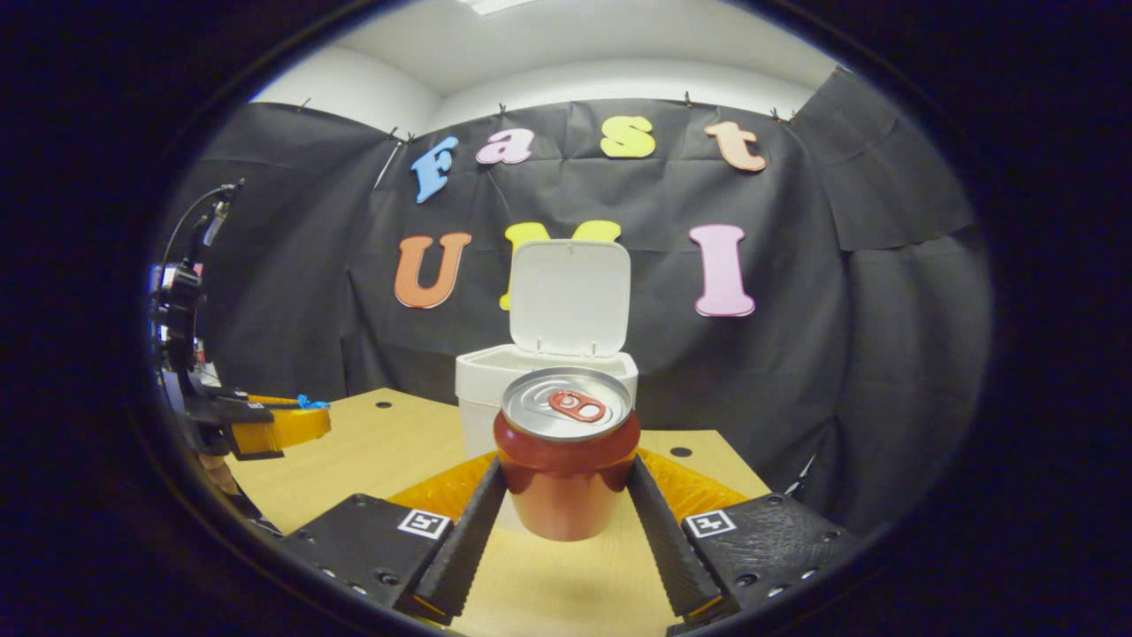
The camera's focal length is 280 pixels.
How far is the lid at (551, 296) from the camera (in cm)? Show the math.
True size ≈ 19.1 cm
Endpoints: (510, 295), (628, 299)
Size in the image = √((628 − 510)² + (299 − 295)²) = 118 px
Depth = focal length × true size / size in the image = 280 × 19.1 / 118 = 45.3 cm
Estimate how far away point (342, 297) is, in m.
0.858
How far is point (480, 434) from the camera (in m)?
0.278
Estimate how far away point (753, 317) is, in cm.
64.3
